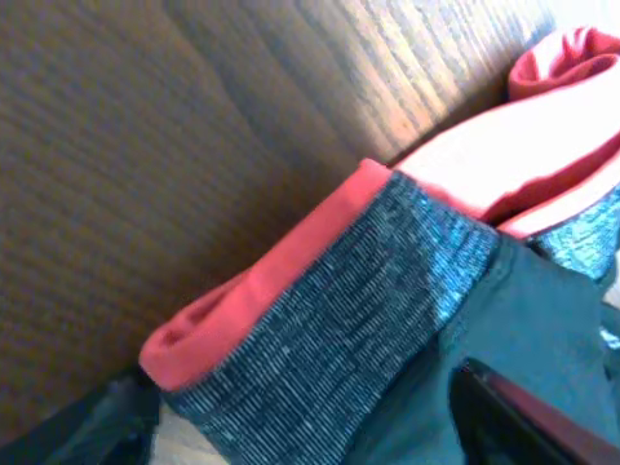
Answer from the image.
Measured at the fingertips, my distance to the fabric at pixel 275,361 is 1.3 centimetres.
